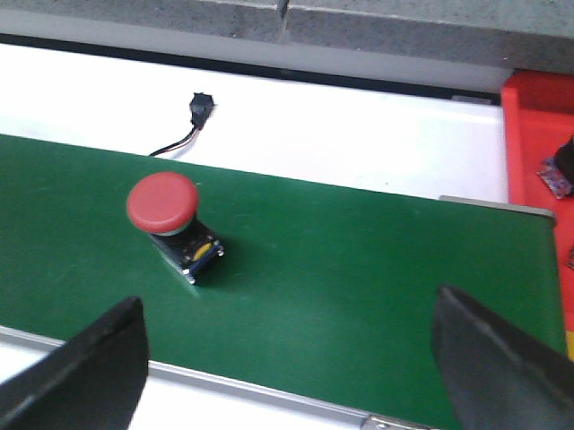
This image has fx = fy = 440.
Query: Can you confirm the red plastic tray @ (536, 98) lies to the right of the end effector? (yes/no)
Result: Yes.
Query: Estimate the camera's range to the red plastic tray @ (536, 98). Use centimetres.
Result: 42.7 cm.
